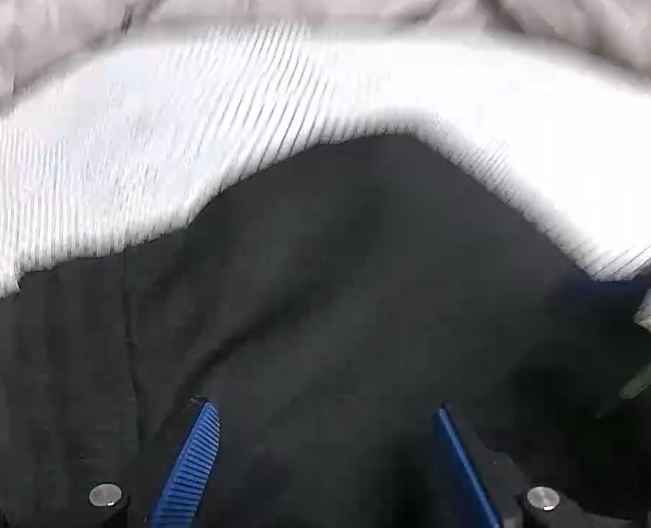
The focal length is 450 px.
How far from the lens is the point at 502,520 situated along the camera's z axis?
2.69 inches

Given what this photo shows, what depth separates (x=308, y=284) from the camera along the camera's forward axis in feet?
0.617

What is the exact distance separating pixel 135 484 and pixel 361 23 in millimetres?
598

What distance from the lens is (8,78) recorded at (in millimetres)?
368

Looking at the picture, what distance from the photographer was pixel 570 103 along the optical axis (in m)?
0.485

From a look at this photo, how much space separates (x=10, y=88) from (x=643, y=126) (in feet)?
2.535

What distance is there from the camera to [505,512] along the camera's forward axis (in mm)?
70

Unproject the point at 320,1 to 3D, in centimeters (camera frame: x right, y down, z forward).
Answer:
(-0.6, -35.8, 53.3)

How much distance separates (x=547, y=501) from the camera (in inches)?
2.81

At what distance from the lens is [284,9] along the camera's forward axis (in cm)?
52.4

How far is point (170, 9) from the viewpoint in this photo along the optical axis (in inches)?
19.83

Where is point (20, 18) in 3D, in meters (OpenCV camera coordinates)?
(-0.348, -0.293, 0.370)
